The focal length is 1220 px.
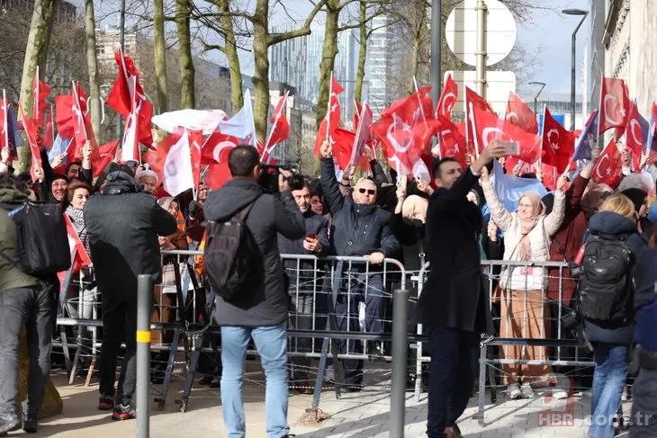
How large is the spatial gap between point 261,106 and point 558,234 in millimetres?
13273

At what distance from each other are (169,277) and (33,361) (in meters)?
2.33

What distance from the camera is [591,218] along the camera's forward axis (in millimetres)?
8195

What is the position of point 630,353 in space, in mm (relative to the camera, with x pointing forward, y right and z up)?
(6141, 1521, -680)

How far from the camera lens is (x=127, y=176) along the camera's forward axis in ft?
30.4

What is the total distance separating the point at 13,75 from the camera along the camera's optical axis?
4572cm

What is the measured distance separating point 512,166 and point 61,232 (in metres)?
9.47

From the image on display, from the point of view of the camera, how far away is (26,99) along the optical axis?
2091 cm

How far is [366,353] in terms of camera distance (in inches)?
401

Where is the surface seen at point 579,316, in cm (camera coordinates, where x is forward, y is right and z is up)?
(834, 171, -66)

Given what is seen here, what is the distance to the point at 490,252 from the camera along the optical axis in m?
11.4

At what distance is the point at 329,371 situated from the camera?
10.9m

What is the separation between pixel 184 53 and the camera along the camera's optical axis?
987 inches

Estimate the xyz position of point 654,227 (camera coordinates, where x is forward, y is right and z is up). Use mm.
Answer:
(6164, 1650, -41)

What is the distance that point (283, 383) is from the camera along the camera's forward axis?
7652mm

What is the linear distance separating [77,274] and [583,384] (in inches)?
179

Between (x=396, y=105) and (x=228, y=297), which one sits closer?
(x=228, y=297)

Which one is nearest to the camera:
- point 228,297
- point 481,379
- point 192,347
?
point 228,297

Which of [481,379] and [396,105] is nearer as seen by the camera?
[481,379]

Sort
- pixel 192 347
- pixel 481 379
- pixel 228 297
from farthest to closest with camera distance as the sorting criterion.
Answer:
1. pixel 192 347
2. pixel 481 379
3. pixel 228 297

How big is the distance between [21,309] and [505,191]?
588 centimetres

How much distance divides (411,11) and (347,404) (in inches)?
1187
